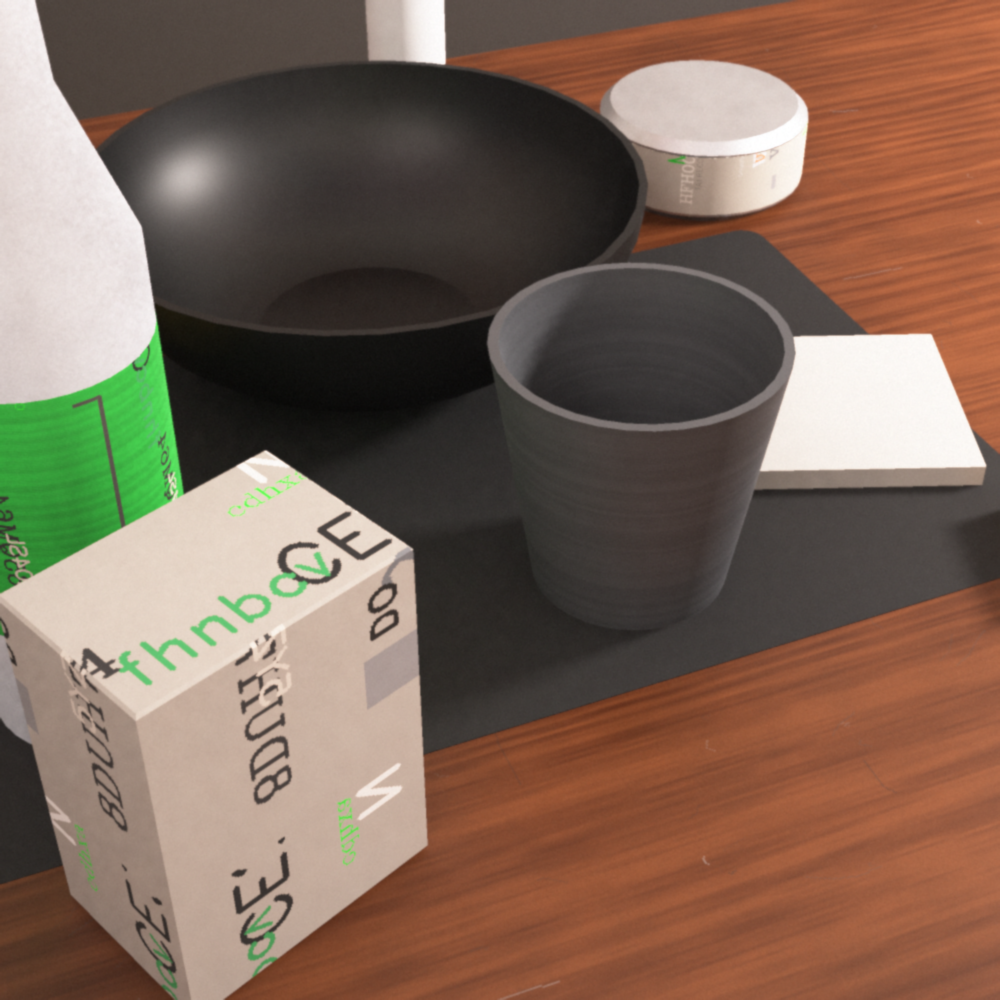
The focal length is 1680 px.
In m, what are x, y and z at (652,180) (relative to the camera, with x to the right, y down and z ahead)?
(0.061, -0.128, 0.671)

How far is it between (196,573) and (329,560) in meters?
0.028

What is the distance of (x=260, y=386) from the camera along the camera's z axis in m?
0.527

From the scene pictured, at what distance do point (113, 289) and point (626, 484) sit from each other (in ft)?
0.472

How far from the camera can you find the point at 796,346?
1.944ft

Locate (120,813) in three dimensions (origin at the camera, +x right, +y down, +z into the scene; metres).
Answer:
(-0.081, 0.067, 0.357)

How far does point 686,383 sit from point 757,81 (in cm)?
24.6

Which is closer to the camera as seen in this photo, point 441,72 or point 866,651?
point 866,651

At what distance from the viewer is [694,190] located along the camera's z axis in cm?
66.7

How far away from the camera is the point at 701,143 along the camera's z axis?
0.658 meters

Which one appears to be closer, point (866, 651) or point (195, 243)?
point (866, 651)

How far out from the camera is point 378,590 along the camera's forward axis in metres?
0.362

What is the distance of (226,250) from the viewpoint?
63.5cm

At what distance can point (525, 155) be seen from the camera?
0.644 metres

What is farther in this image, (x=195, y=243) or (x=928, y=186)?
(x=928, y=186)

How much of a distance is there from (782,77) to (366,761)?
0.502 m

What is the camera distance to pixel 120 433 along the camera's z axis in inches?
15.68

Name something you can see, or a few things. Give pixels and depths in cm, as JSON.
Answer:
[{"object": "tile", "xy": [870, 418], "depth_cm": 55.8}, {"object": "bowl", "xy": [365, 223], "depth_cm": 65.7}]
